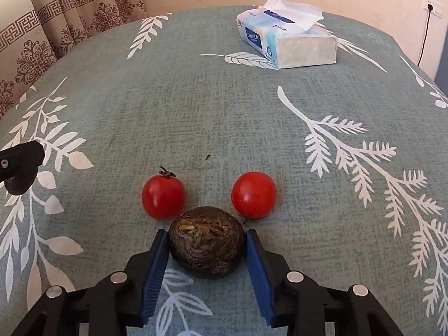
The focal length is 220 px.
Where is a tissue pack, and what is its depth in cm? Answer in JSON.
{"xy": [282, 41], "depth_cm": 19.5}
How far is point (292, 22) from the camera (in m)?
0.201
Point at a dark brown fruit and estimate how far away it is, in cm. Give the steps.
Location: (206, 237)
Edges: (170, 242), (244, 242)
Size in the image = 244 - 170 = 74 px
True size ≈ 3.8 cm
Distance = focal length * true size / size in the image = 220 * 3.8 / 74 = 11.3 cm
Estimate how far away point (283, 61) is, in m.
0.214
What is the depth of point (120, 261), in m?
0.129
